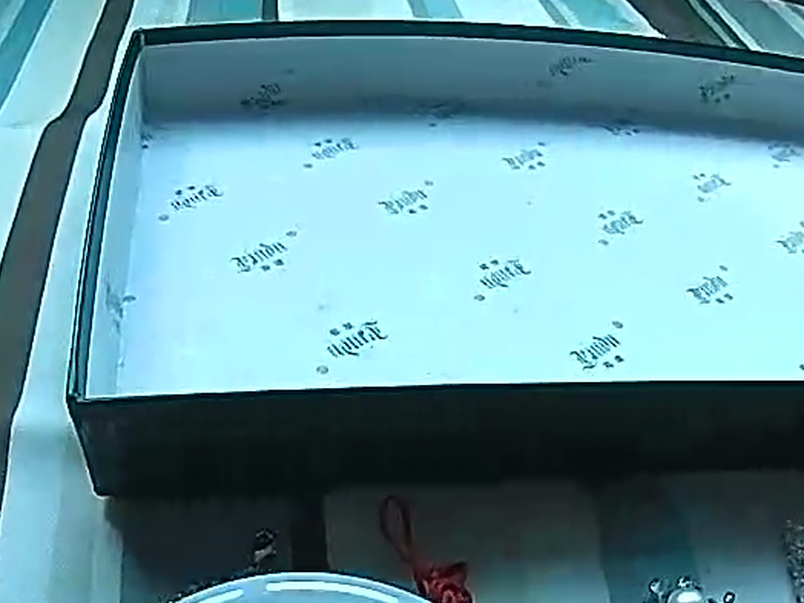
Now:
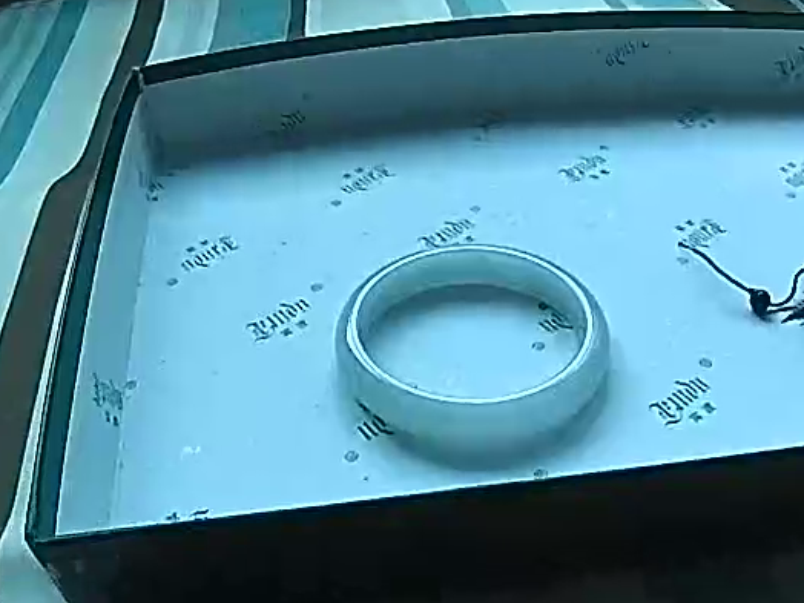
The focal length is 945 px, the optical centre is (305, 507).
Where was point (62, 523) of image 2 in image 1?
[92, 390]
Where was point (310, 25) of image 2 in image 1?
[283, 9]
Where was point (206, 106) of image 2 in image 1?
[195, 71]
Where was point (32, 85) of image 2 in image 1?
[17, 34]
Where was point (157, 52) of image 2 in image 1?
[138, 18]
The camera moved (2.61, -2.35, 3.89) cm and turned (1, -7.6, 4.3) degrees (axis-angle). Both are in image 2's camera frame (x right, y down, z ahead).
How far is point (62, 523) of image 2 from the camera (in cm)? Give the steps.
In image 1: (92, 390)
Lens distortion: small
Without the rotation = (92, 390) rotated by (-1, 7.6, -4.3) degrees = (213, 420)
Disparity in x = 213 − 62 = 151 px
Pixels from centre = 213 − 305 = -92 px
Depth = (focal length × move right − pixels from centre × move ahead) / disparity = (945 × 2.61 − (-92) × 3.89) / 151 = (2466.45 − (-357.88)) / 151 = 2824.33 / 151 = 18.7 cm
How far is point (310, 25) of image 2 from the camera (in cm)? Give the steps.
In image 1: (283, 9)
Lens distortion: too large to triangulate
Estimated depth ≈ 40.2 cm
